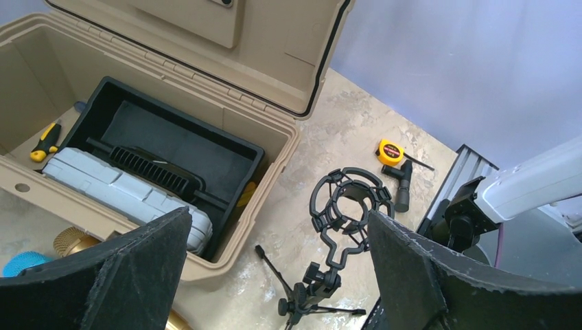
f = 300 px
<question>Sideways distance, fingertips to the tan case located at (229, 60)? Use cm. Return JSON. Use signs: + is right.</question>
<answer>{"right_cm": -8.9}</answer>
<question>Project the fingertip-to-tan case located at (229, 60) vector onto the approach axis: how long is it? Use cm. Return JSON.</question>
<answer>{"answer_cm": 33.1}</answer>
